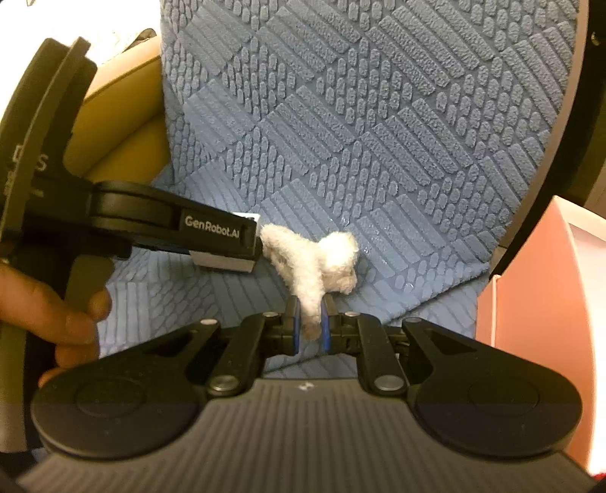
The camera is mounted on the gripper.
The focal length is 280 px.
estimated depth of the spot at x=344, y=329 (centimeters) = 10
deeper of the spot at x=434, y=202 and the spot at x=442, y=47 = spot at x=434, y=202
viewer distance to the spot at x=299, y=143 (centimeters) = 23
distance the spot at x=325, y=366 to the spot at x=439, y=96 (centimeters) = 20
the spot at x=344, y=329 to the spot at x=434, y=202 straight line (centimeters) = 16
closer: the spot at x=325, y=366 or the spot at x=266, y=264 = spot at x=325, y=366
